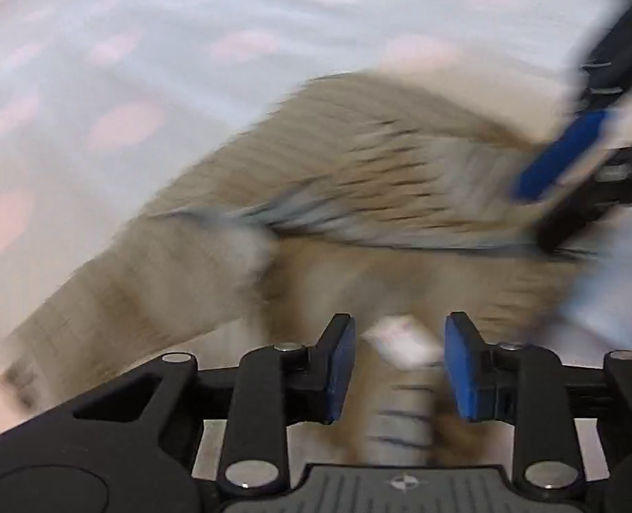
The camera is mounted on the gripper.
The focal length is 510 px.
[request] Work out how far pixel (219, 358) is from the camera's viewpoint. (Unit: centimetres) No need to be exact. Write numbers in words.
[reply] Twenty-three centimetres.
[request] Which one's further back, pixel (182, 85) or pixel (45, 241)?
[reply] Pixel (182, 85).
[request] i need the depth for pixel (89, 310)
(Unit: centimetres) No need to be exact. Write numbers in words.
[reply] Twenty-six centimetres.
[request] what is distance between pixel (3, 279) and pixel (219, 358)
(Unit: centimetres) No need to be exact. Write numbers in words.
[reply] Twenty-one centimetres.
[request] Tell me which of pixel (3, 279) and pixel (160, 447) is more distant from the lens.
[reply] Pixel (3, 279).
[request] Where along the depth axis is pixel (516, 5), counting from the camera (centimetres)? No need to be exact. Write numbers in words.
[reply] Forty-six centimetres.
